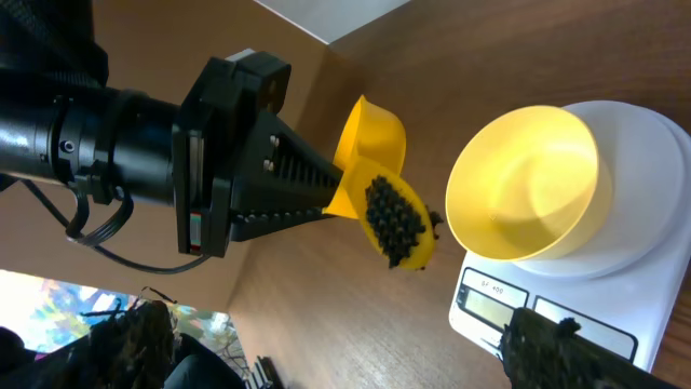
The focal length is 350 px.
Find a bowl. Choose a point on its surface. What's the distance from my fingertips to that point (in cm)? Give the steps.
Where the fingertips would meet: at (341, 322), depth ≈ 9.5 cm
Bowl: at (529, 189), depth ≈ 28.9 cm
Ahead = object depth - fingertip depth = 28.9 - 9.5 = 19.4 cm
Right of the fingertips ≈ 15.5 cm
Down from the fingertips ≈ -3.9 cm
Straight-line distance = sqrt(ahead^2 + right^2 + down^2) = sqrt(19.4^2 + 15.5^2 + (-3.9)^2) = 25.1 cm
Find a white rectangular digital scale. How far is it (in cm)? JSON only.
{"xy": [618, 302], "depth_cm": 22.9}
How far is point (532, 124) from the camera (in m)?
0.271
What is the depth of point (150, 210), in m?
0.849
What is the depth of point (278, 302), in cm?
71.2
